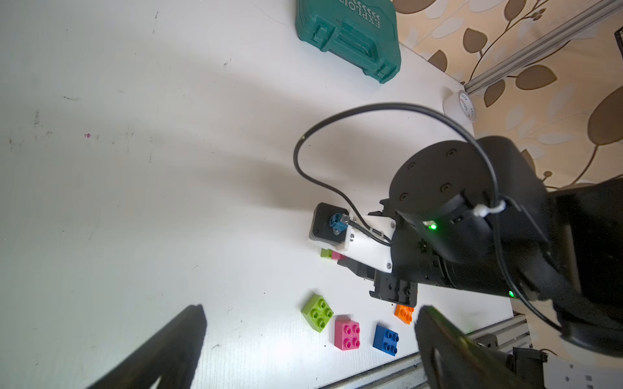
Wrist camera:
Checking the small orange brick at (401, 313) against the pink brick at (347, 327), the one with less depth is the pink brick.
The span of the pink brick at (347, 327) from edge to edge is 3.6 cm.
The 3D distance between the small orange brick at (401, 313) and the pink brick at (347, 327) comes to 13.0 cm.
